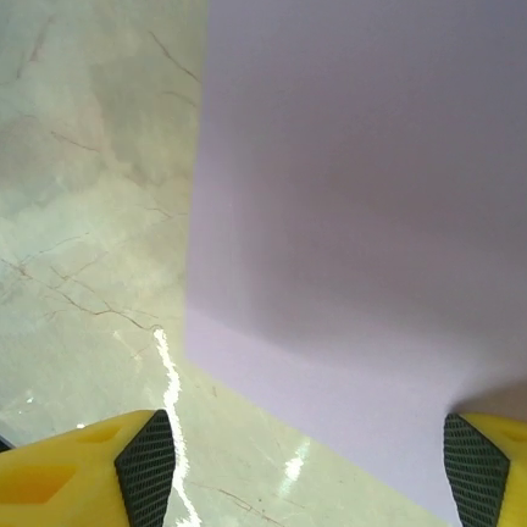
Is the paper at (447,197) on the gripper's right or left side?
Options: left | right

right

